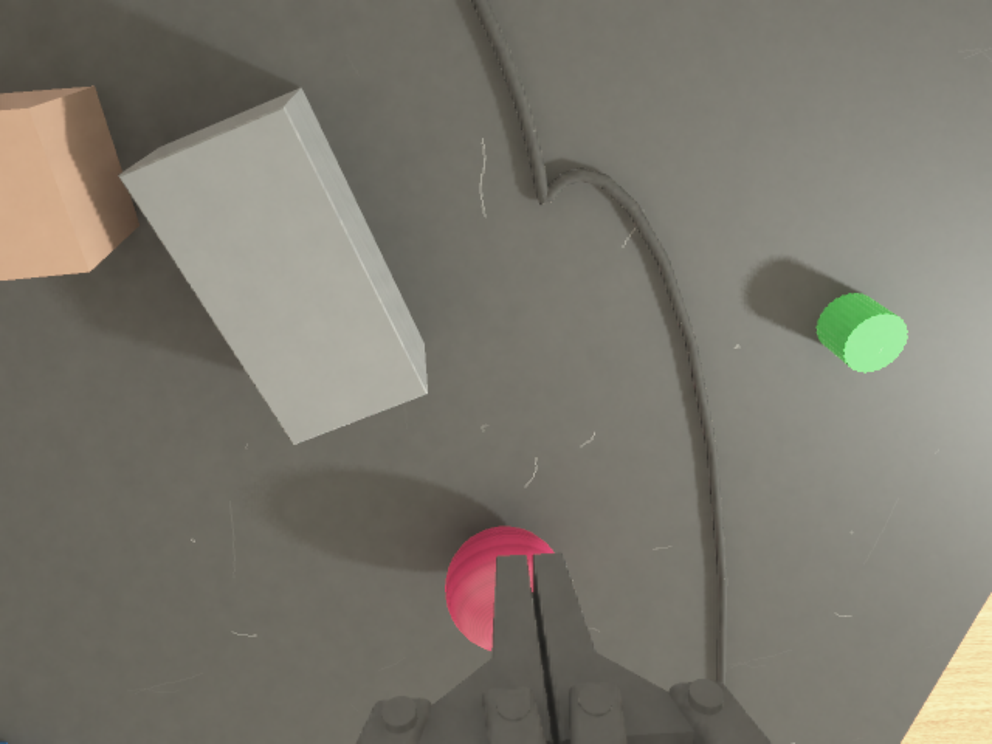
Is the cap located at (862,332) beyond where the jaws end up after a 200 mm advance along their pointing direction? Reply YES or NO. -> NO
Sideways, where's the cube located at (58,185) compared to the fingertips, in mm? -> 92 mm to the left
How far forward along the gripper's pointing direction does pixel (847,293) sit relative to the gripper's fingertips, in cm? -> 10.0 cm
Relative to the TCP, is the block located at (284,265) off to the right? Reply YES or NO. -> NO
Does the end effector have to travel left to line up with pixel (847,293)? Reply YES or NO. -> NO
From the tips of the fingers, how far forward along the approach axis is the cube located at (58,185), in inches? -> 2.0 in
